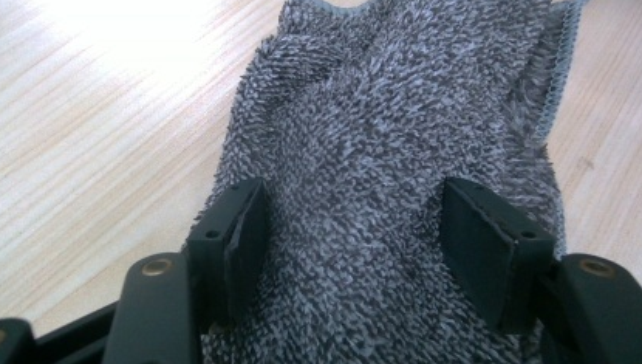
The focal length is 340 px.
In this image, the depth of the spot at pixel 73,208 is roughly 0.125 m.
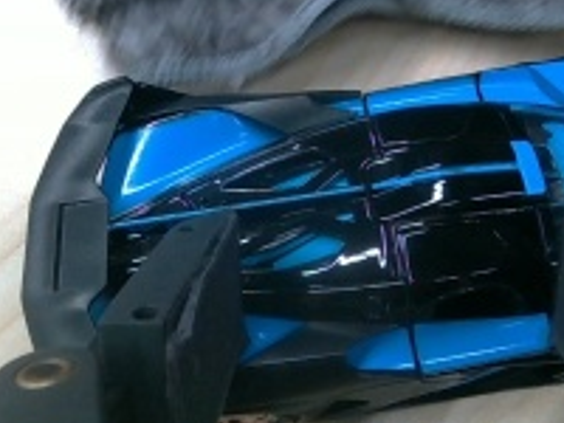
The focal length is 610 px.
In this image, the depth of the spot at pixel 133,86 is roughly 0.117 m.
